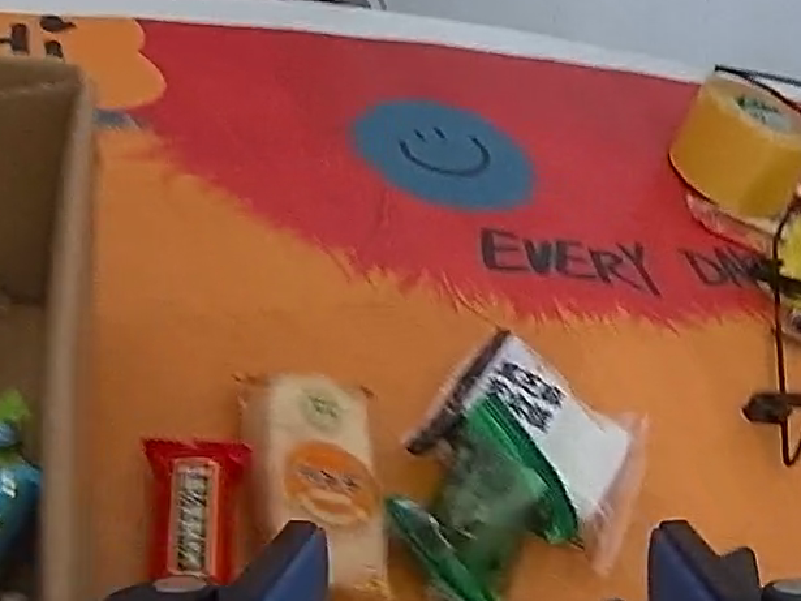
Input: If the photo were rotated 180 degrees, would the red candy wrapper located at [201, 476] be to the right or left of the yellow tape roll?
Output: Right
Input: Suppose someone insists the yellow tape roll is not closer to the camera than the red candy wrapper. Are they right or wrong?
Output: Right
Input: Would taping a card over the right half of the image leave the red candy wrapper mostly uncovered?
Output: Yes
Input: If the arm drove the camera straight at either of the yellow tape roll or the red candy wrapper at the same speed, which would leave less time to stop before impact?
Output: The red candy wrapper
